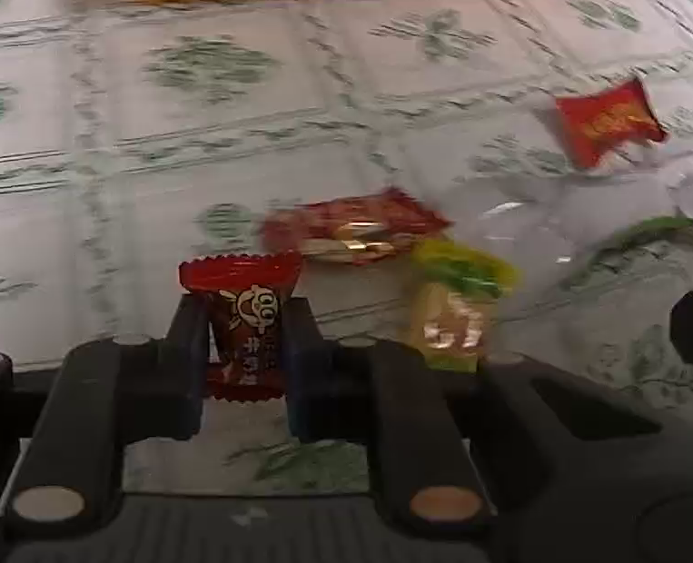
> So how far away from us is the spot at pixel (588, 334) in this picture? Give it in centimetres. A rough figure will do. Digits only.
21
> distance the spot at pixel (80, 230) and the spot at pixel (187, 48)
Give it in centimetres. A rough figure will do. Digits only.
10
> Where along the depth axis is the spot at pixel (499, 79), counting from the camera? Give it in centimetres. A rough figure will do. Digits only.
27
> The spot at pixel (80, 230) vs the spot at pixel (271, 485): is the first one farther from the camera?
Yes
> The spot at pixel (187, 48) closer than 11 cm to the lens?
No
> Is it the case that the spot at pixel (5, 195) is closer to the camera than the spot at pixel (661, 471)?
No
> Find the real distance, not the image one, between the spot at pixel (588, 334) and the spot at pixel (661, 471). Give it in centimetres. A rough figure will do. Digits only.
15
